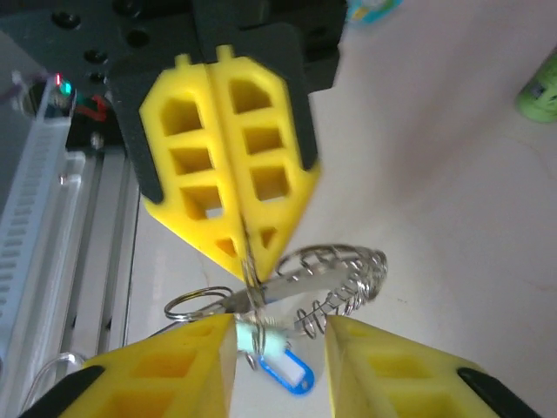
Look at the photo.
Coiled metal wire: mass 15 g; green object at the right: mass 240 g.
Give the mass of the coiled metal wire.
The coiled metal wire has a mass of 15 g.

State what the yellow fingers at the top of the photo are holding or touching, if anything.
Their tips appear to be gripping a thin metal wire or ring that is part of the bundle with the coil.

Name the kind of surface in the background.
A plain, pale, smooth surface

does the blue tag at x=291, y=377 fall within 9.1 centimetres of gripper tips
nope

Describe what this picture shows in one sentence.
Yellow gripper fingers are seen close up around metal rings and a coiled wire with a blue tag attached, above a pale surface with metal rails to the left.

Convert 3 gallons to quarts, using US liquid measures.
12 quarts

